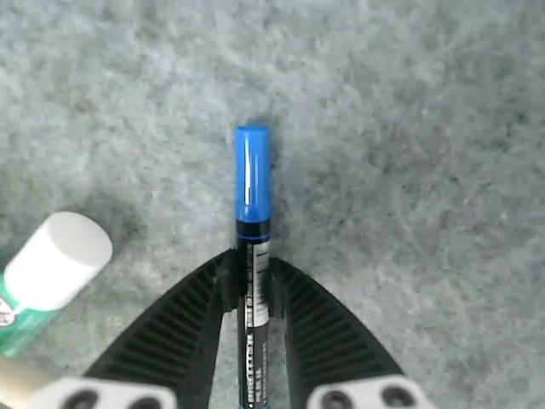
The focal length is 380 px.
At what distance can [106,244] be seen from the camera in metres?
0.12

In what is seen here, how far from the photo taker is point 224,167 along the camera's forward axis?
0.370 feet

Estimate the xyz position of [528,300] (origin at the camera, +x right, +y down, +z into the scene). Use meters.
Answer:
(0.083, 0.032, 0.128)

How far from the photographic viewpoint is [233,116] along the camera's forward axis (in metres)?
0.11

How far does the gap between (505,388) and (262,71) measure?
14.2 centimetres

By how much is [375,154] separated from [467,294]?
5.9 centimetres

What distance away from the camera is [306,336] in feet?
0.31

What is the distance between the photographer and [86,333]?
135 mm

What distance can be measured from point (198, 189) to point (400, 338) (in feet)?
0.28

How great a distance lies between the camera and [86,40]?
0.10 meters

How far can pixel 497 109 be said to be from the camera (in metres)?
0.11

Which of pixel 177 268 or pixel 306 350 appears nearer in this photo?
pixel 306 350

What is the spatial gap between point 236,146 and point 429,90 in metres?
0.06

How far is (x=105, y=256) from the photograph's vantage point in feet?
0.37

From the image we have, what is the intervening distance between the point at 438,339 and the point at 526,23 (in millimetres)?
100

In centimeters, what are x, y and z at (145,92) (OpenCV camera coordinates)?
(-3.7, -3.1, 10.5)

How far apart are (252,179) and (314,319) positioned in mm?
42

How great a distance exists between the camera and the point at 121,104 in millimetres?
106

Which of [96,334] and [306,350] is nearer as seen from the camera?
[306,350]

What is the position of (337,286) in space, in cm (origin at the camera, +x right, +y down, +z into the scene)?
(1.9, 2.7, 12.7)

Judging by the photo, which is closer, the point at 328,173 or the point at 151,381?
the point at 151,381
